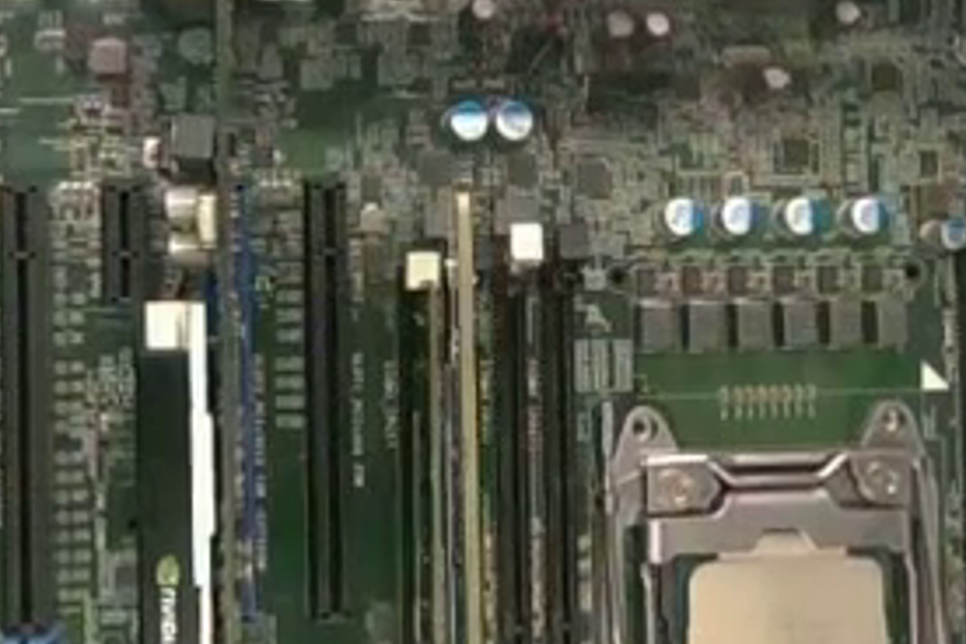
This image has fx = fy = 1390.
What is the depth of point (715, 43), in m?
0.301
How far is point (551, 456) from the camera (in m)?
0.292
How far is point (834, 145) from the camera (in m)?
0.304
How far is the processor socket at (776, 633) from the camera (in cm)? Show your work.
True span ≈ 7.3 cm
Edge pixels: (610, 633), (943, 633)
Span in pixels = 943 − 610 = 333 px
Distance from the camera = focal length × true span ÷ span in pixels = 1390 × 7.3 ÷ 333 = 30.5 cm
